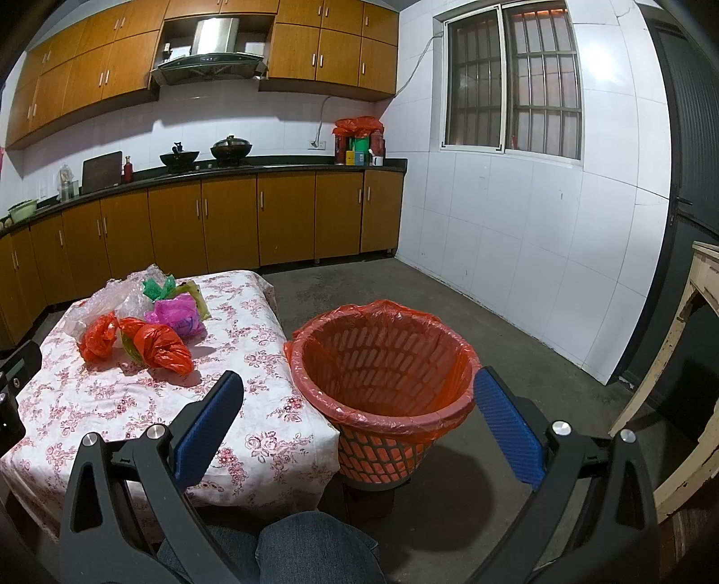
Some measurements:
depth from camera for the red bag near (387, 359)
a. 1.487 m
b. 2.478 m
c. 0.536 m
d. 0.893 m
c. 0.536 m
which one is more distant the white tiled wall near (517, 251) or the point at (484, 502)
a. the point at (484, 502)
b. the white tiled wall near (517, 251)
b. the white tiled wall near (517, 251)
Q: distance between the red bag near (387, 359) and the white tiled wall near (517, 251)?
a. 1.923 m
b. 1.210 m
b. 1.210 m
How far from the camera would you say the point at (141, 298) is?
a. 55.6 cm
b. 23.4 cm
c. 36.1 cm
c. 36.1 cm
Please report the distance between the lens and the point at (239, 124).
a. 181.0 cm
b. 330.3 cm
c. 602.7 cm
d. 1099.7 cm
a. 181.0 cm
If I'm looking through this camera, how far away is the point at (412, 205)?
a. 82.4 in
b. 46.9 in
a. 82.4 in
